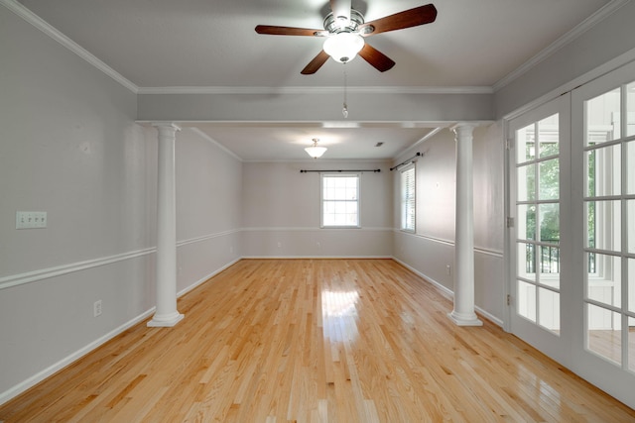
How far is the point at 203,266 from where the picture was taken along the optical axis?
4922mm

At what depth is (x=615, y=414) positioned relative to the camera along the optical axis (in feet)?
5.56

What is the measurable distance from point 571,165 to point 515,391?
5.59ft

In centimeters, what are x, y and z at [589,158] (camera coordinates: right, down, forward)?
(197, -39, 205)

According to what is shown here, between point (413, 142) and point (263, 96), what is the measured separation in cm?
335

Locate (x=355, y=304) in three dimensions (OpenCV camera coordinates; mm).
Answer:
(502, 1226, 3732)

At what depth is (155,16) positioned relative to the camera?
198 cm

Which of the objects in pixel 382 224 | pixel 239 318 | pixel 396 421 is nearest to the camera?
pixel 396 421

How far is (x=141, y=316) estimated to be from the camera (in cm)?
321

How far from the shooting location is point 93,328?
2.53 meters

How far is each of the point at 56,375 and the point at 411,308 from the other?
346 cm

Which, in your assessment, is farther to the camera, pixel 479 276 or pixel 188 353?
pixel 479 276

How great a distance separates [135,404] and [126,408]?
0.05 metres

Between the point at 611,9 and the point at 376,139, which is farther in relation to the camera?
the point at 376,139

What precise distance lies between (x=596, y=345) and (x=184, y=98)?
4273 mm

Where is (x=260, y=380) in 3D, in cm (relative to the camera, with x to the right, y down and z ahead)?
(-41, 123, 205)

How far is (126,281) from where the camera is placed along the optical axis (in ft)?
9.77

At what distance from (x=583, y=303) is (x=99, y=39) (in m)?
4.21

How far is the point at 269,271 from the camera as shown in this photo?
5773mm

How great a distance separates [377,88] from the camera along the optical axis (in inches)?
123

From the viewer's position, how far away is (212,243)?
210 inches

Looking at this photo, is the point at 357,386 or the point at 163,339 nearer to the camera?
the point at 357,386

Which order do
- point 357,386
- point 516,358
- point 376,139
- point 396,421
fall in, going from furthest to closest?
point 376,139 → point 516,358 → point 357,386 → point 396,421
